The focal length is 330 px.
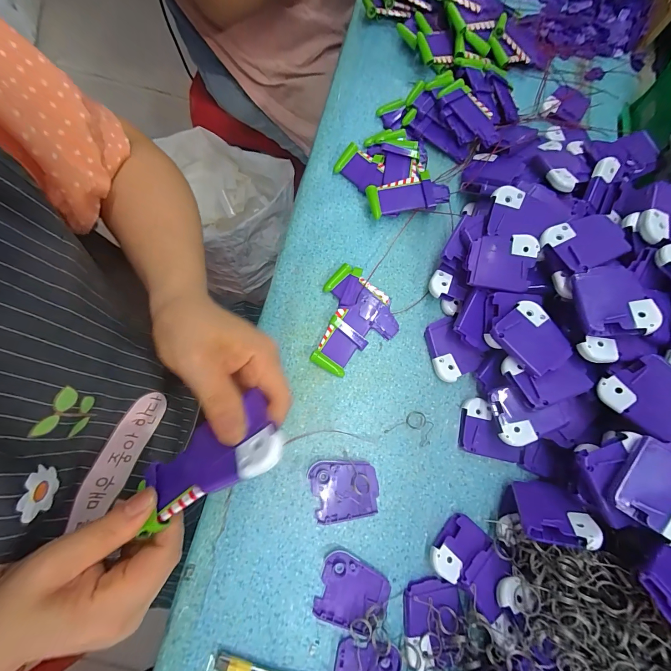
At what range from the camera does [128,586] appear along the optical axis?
18.3 centimetres

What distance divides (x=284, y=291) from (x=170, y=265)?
12.5cm

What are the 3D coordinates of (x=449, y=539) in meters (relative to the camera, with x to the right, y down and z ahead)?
(0.100, 0.178, 0.281)

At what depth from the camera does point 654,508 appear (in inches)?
8.70

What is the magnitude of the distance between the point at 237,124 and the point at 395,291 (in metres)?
0.64

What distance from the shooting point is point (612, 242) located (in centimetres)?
29.1

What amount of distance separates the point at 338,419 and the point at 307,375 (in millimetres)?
53

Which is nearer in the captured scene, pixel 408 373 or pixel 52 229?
pixel 52 229

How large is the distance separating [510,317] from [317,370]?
0.616 ft

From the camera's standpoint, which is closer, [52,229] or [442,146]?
[52,229]

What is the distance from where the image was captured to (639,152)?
0.36m

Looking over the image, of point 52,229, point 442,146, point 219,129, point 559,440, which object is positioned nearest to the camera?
point 52,229

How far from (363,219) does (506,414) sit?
253 mm

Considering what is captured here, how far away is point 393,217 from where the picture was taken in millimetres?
378

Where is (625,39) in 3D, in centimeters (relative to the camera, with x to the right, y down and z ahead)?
(39.8, -40.4, 45.4)

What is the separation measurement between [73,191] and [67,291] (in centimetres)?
7.3

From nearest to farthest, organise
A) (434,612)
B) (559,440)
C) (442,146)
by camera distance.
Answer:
(434,612) → (559,440) → (442,146)

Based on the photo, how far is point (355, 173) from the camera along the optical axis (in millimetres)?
385

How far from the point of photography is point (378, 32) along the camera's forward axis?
45.9cm

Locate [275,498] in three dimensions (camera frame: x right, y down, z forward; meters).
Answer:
(-0.054, 0.150, 0.299)

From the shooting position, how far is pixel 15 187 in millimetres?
197

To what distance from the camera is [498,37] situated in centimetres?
42.7

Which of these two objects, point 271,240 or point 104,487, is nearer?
point 104,487
